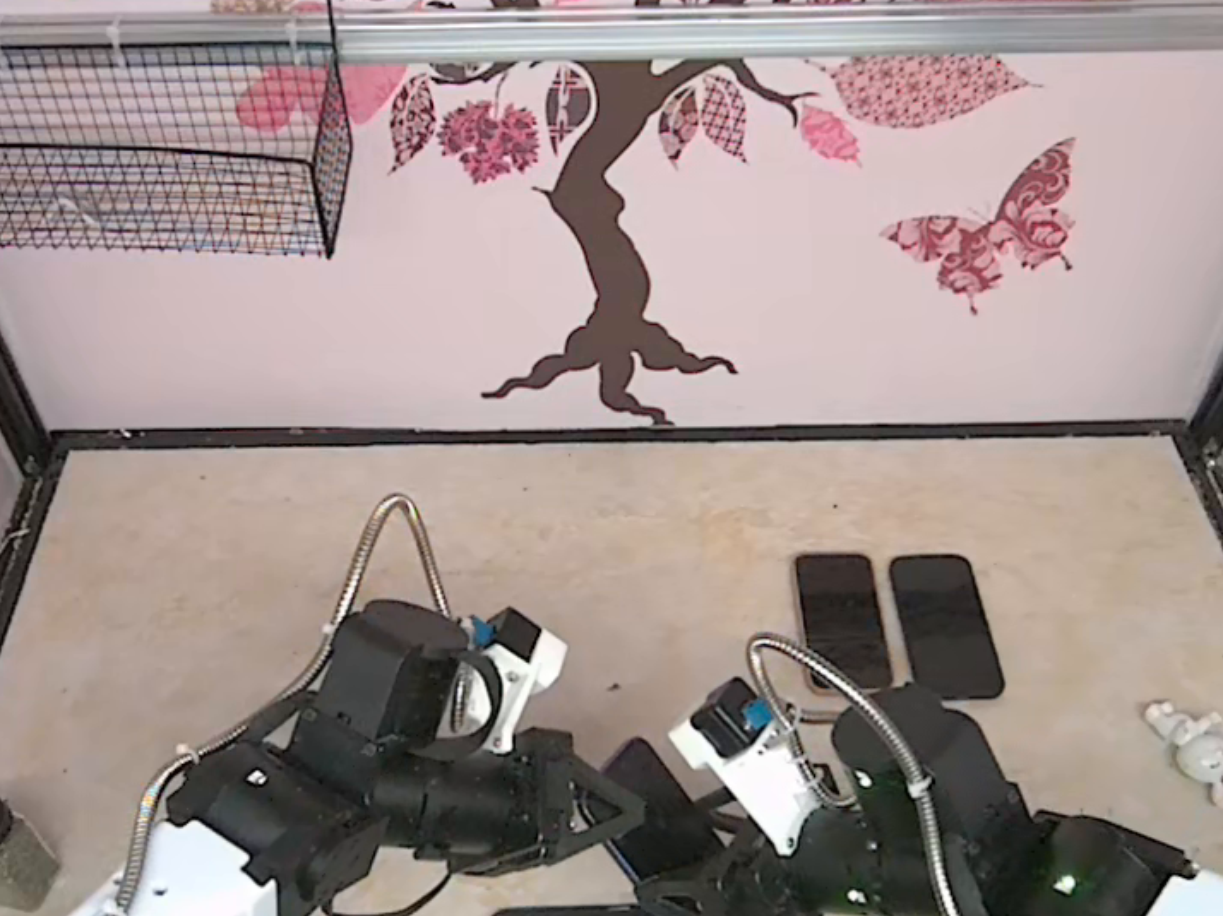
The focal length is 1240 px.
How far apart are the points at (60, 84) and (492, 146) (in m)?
0.339
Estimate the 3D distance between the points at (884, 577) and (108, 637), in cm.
68.9
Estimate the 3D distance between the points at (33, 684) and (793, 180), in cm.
78.4
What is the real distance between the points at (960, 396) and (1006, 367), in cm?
5.4
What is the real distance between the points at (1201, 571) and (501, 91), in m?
0.755
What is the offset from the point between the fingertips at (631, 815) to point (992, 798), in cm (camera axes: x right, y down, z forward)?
16.6, -4.1, -15.5
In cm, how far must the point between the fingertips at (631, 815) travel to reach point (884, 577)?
46.1
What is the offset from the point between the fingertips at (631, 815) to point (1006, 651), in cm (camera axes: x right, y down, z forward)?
33.7, -7.4, 31.5
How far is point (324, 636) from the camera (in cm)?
107.5
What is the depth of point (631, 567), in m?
1.139
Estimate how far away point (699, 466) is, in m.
1.232
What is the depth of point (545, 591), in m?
1.117
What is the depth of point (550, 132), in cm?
104.4
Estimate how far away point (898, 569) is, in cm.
112.8
